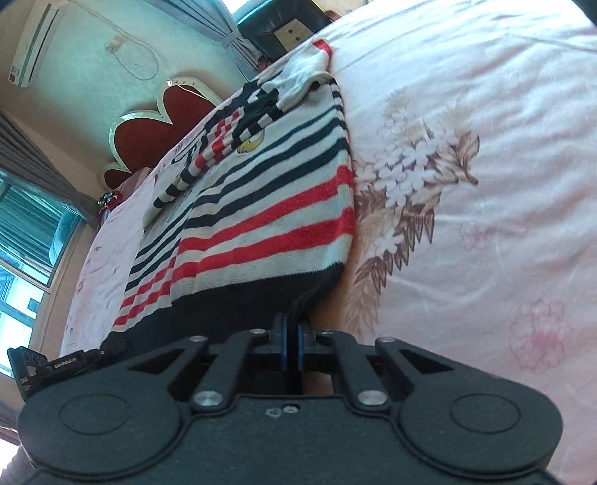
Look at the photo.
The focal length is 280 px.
Is point [275, 222] or is point [59, 233] the farther one from the camera?
=> point [59, 233]
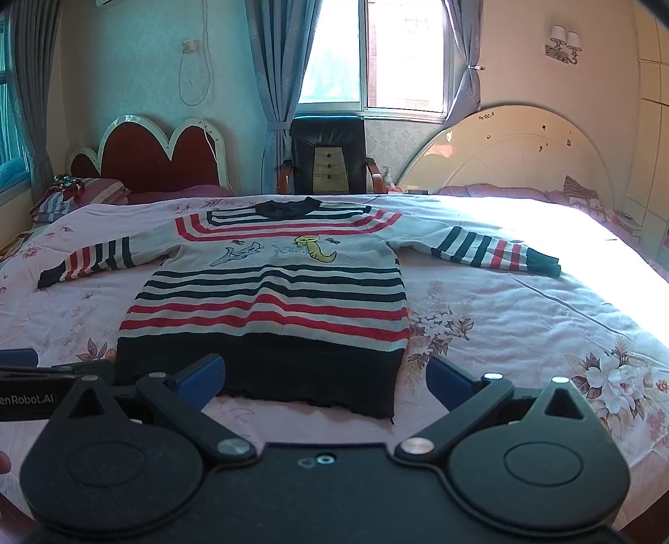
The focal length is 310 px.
Is point [296, 254] or is point [357, 49] the farther one from the camera?
=> point [357, 49]
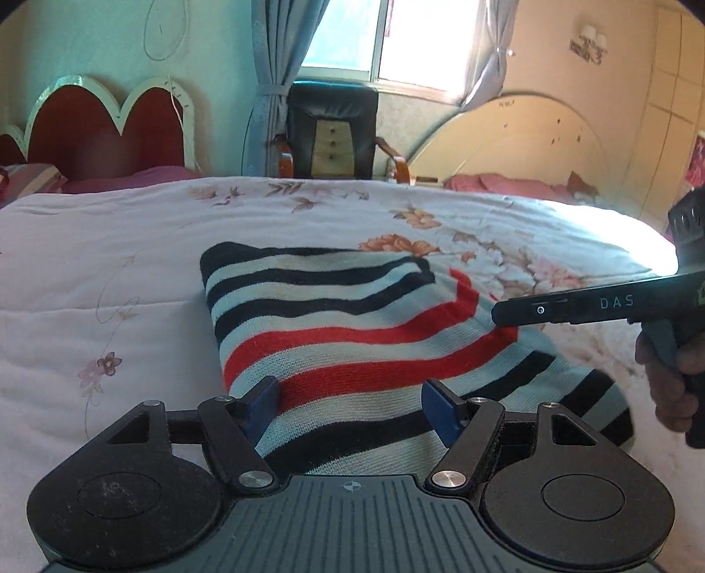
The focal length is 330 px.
Is point [603, 153] or is point [396, 487] the farther one from the camera?
=> point [603, 153]
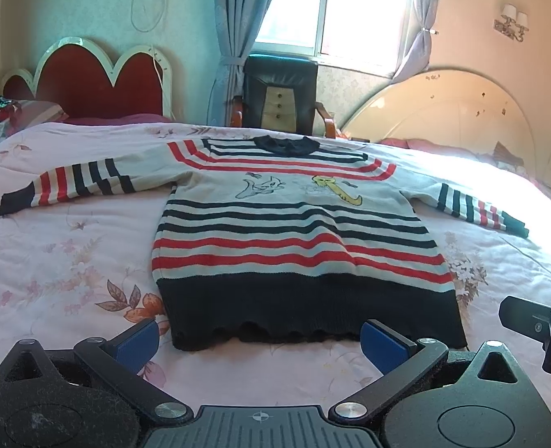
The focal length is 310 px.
Is point [253, 102] or is point [138, 154] the farther one from the camera?
=> point [253, 102]
